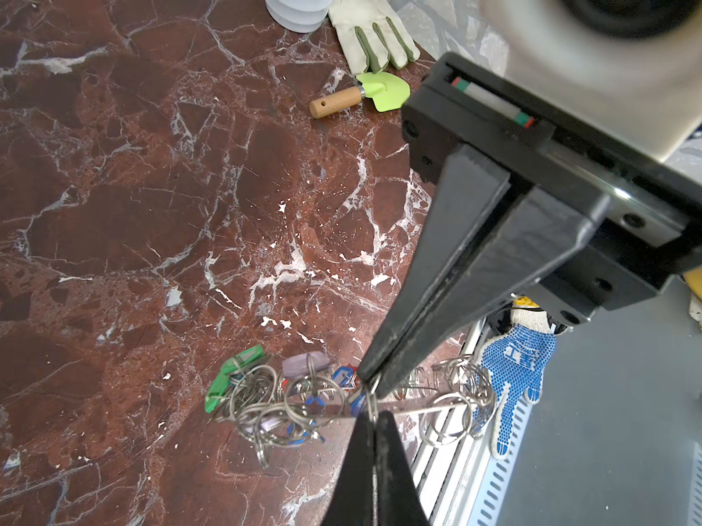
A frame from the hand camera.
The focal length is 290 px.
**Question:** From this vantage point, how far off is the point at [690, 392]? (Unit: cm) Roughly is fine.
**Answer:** 49 cm

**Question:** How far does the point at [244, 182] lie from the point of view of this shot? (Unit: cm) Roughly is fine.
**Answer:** 40 cm

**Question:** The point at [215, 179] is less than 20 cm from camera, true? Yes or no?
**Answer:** no

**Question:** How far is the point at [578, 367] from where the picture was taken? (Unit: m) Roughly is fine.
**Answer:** 0.45 m

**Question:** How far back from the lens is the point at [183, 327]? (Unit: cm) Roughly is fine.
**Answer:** 34 cm

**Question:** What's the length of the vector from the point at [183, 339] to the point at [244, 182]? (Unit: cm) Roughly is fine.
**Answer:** 19 cm

